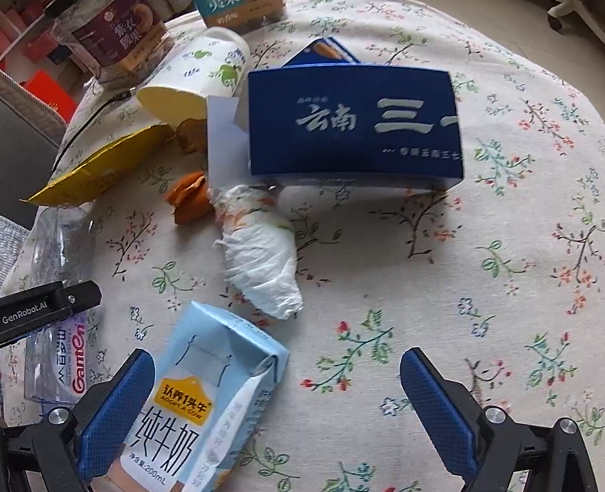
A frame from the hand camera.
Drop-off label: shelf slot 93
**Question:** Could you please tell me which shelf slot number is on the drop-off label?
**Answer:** Slot 93

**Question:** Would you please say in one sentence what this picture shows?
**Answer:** A robot gripper is held over a table with a floral cloth, on which there are a milk carton, a dark blue box, a crumpled tissue and other packaging.

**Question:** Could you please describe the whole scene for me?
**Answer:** The photo looks down at a cluttered table covered with a pale cloth patterned with small flowers and leaves. Cartons, boxes, a cup on its side, a yellow wrapper and a crumpled tissue lie mostly on the left and towards the back. Two gripper fingers with blue pads reach in from the bottom of the view.

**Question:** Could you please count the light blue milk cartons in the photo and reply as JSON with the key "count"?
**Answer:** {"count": 1}

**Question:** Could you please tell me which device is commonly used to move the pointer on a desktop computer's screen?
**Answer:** A mouse

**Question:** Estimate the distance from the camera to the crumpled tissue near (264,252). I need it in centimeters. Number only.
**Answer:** 15.0

